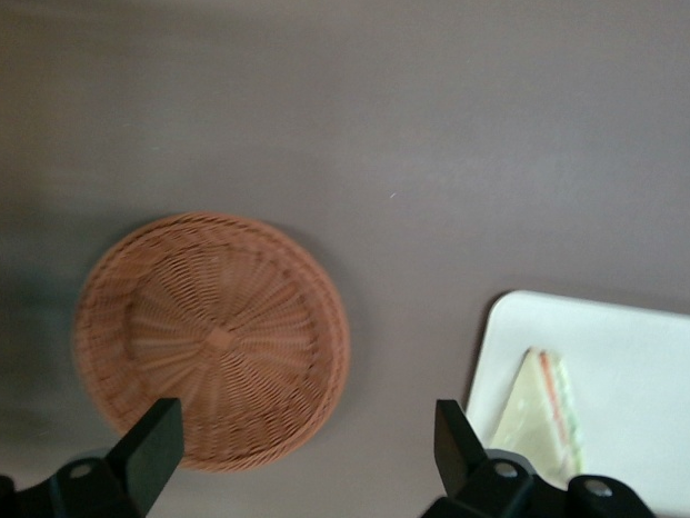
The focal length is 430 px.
Prompt: Which is nearest the camera out of the spot at pixel (x=155, y=415) and the tray at (x=630, y=360)?
Response: Should be the spot at pixel (x=155, y=415).

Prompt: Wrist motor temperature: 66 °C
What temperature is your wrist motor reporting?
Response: My wrist motor is reporting 66 °C.

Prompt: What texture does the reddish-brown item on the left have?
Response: A woven wicker texture

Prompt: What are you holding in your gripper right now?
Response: Nothing

Prompt: At what distance from the camera does the sandwich at (x=541, y=411) appear?
Response: Looks like 536 mm.

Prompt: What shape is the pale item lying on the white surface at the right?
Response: Roughly triangular, like a wedge

